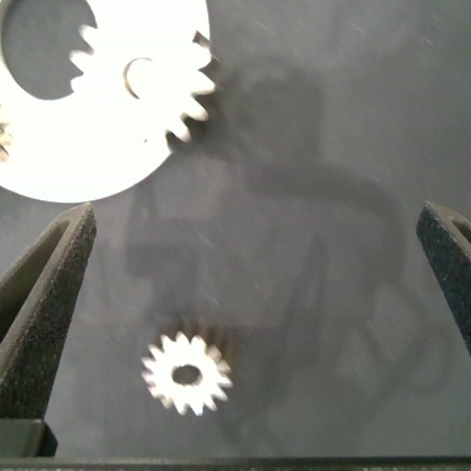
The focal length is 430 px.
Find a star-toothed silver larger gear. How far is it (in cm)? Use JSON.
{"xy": [143, 79], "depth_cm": 17.4}
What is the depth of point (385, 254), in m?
0.20
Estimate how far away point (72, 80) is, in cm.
18.5
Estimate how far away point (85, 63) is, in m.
0.18
